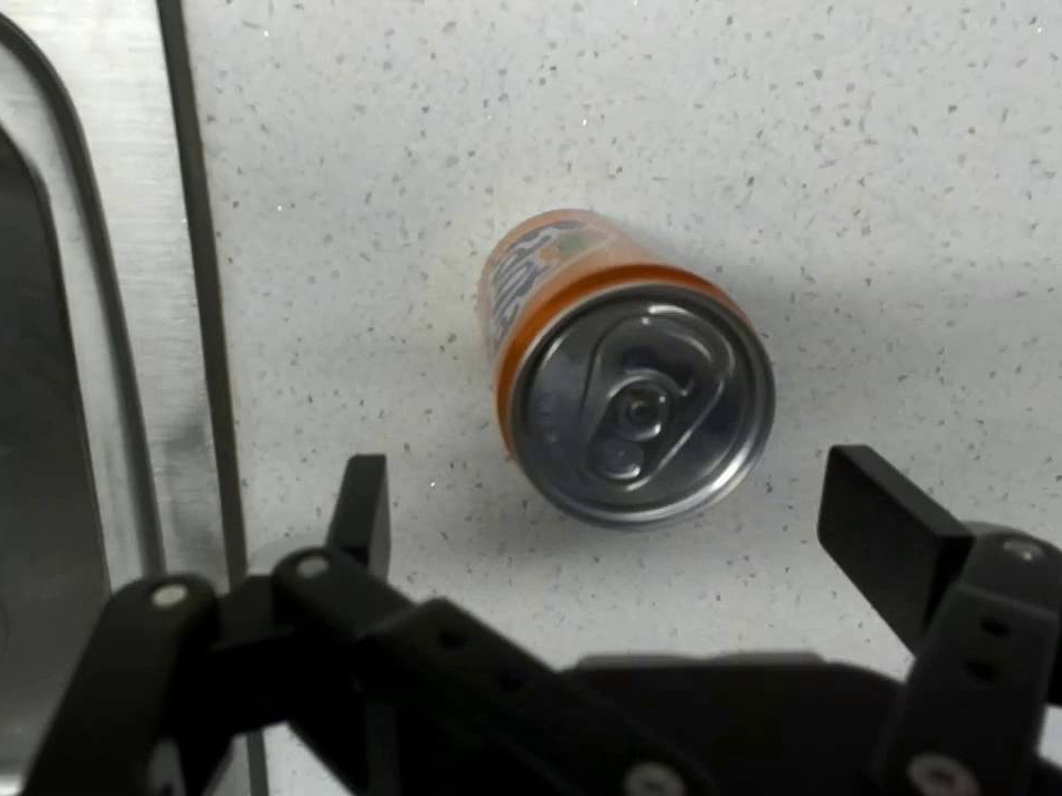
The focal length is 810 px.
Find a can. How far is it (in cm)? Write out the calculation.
Position in the image: (635, 379)
Edge pixels: (541, 491), (677, 267)
Size in the image = sqrt((677 - 541)^2 + (491 - 267)^2) = 262 px
Actual size: about 5.3 cm
Distance = focal length * actual size / size in the image = 810 * 5.3 / 262 = 16.4 cm
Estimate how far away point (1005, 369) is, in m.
0.271
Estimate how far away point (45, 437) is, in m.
0.410
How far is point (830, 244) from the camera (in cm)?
25.6
